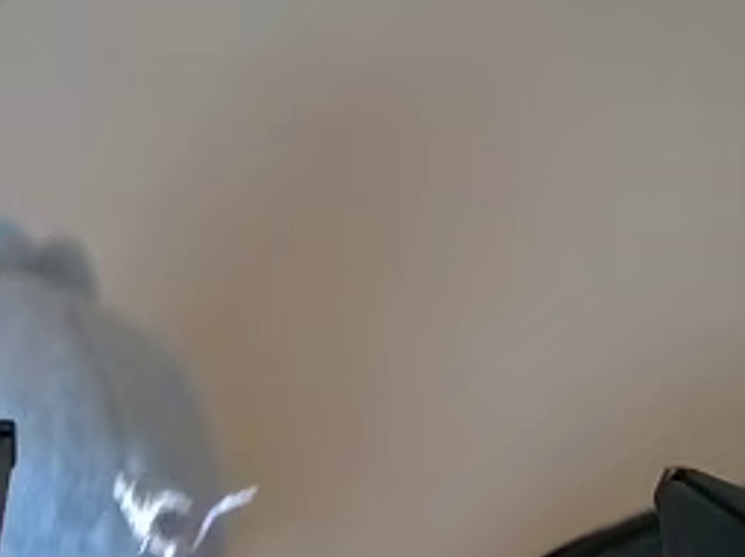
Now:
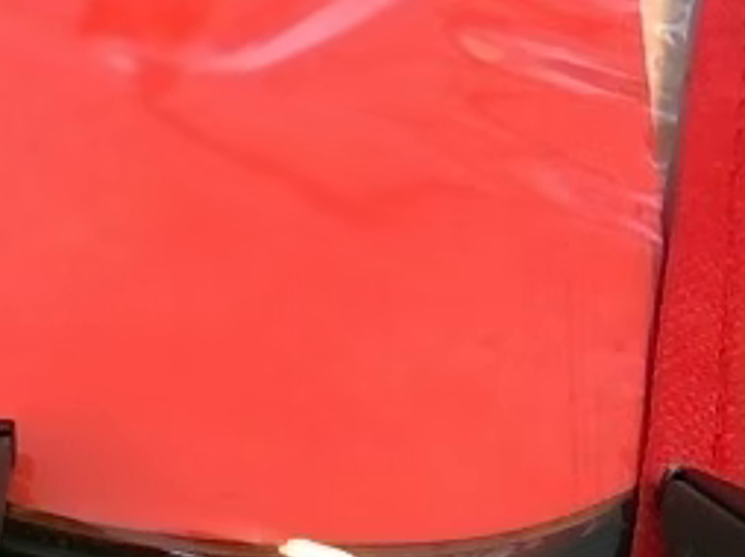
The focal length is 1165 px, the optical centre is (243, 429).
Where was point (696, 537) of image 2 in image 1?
on the gripper
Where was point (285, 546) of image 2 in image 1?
out of view
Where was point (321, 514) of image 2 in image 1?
out of view
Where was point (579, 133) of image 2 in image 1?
out of view
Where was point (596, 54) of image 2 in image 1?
out of view
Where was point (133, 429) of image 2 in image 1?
out of view
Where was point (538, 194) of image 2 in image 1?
out of view
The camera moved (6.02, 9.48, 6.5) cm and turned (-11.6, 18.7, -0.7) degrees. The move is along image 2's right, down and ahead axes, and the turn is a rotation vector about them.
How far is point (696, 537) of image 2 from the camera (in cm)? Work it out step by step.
In image 1: it moves with the camera, so can't triangulate
Depth by eye ~ 11.3 cm
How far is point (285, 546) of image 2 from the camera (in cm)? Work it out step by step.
In image 1: out of view, so can't triangulate
Depth by eye ~ 12.2 cm
